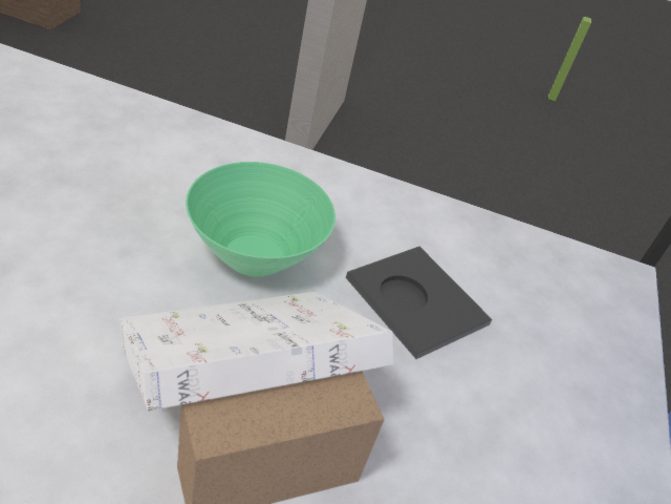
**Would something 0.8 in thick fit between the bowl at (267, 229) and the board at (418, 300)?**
yes

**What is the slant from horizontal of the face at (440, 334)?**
0 degrees

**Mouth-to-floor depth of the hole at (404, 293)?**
0.2 in

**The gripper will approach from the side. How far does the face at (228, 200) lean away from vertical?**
33 degrees

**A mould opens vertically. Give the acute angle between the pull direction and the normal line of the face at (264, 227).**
52 degrees

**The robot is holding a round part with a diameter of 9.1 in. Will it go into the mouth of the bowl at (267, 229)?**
no

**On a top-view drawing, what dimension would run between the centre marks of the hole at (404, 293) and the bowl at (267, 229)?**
5.5 in

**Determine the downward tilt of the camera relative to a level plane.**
41 degrees

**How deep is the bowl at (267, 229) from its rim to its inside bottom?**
2.3 in

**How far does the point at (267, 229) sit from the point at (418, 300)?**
6.2 in

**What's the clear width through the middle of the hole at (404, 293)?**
1.8 in

